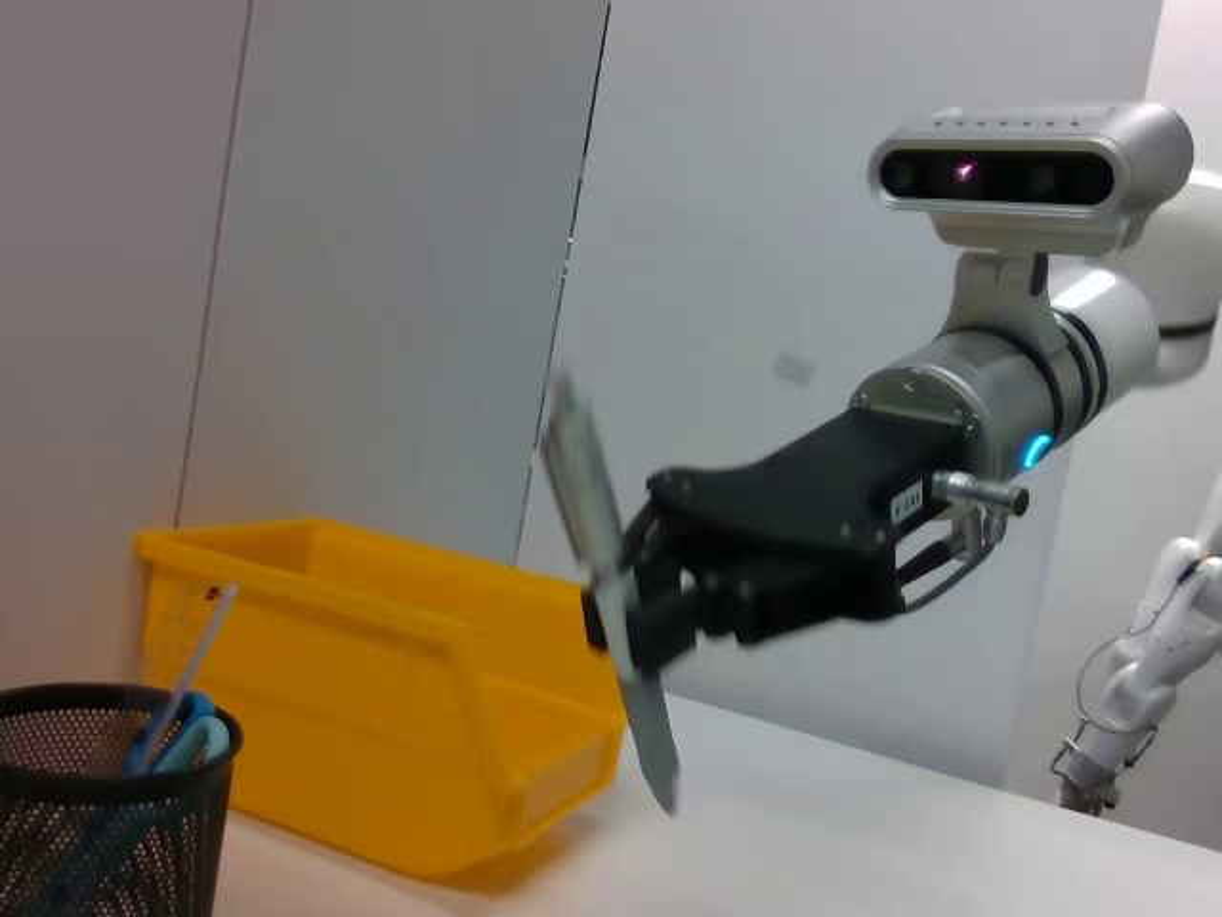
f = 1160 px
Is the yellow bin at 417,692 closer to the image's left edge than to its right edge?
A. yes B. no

A. yes

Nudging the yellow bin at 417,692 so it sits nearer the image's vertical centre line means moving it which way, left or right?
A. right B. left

A. right

